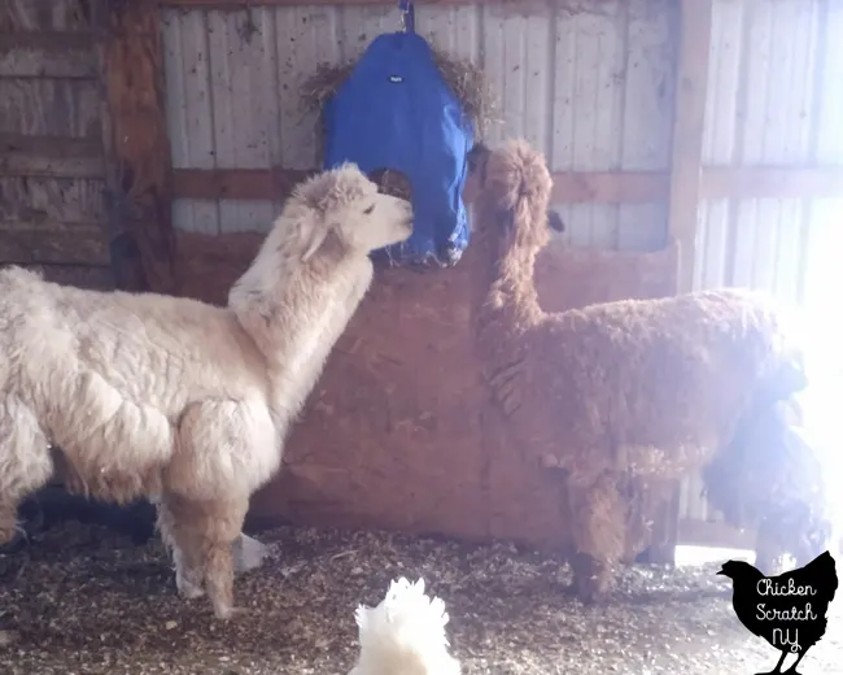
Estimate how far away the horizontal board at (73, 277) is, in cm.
364.8
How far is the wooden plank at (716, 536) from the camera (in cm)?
318.2
